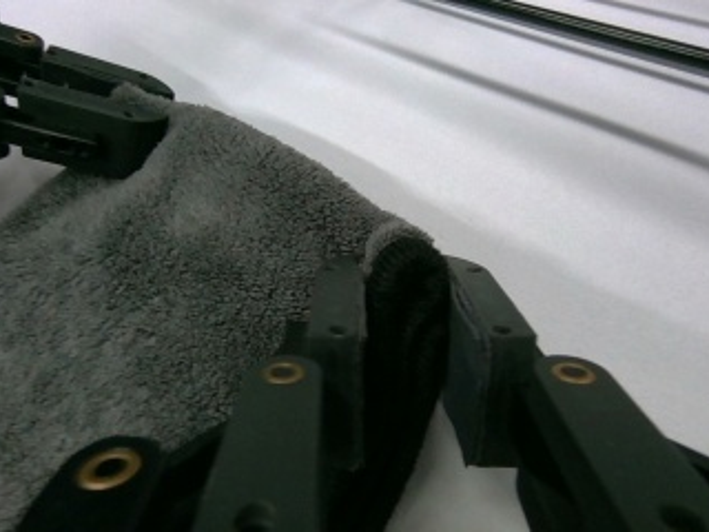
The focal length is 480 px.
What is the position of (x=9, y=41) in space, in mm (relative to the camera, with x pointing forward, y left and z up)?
(148, 107, 70)

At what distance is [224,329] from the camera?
3.91 inches

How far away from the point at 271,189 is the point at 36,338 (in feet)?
0.224

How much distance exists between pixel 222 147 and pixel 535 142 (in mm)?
82

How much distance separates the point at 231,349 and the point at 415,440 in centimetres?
4.0

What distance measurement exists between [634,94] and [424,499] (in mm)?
112

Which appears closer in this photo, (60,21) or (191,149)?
(191,149)

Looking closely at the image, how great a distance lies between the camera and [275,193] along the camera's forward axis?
0.110 m

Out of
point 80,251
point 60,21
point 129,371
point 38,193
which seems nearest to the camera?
point 129,371

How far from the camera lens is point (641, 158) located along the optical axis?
0.379ft

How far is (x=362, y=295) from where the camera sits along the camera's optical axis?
81 millimetres

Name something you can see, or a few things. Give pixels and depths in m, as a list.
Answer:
- towel [402,275]: 0.086 m

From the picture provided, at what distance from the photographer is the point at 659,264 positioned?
0.105 metres

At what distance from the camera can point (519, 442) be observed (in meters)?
0.068

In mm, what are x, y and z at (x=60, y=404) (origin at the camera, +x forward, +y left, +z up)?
(104, 64, -30)

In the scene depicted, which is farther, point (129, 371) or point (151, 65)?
point (151, 65)

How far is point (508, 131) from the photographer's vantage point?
131 millimetres

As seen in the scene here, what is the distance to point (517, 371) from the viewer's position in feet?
0.226
